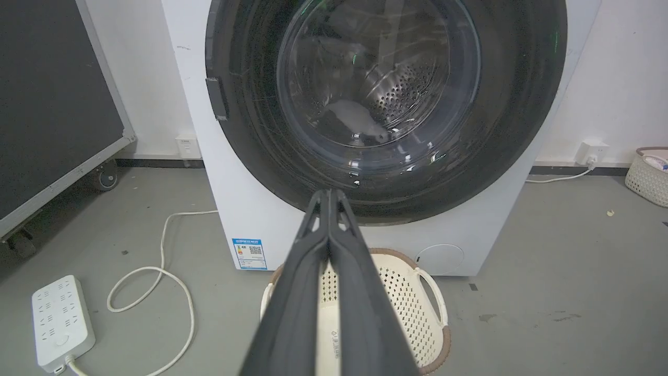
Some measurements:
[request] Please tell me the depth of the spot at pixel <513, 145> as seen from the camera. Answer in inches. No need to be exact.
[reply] Around 15 inches.
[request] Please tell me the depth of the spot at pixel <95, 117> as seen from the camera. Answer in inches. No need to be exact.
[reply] Around 34 inches.
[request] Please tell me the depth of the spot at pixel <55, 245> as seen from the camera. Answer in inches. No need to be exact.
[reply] Around 30 inches.
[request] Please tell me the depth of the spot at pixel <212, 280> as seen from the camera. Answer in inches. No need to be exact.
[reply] Around 26 inches.
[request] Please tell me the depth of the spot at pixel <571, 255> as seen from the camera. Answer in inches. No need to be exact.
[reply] Around 28 inches.
